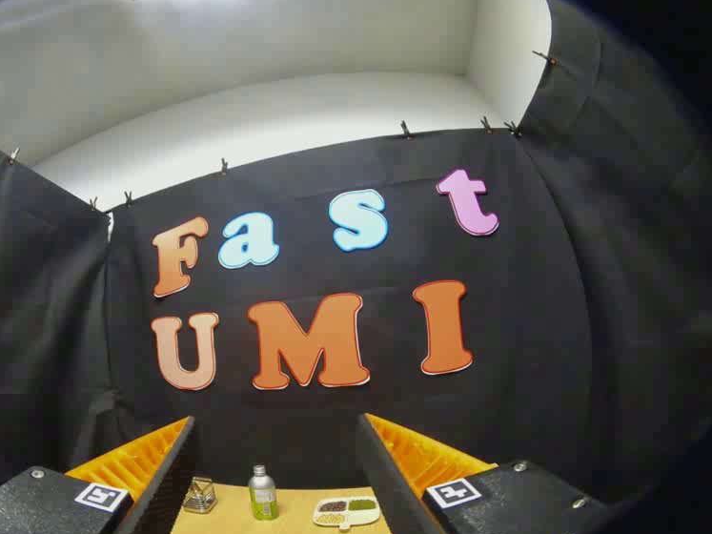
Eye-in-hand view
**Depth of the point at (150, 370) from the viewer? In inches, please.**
37.0in

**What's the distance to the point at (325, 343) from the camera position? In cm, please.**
90.2cm

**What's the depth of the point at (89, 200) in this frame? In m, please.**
1.114m

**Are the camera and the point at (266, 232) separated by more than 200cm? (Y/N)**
N

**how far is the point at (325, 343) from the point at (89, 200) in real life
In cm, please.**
141.1cm

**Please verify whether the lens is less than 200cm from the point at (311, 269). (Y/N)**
Y

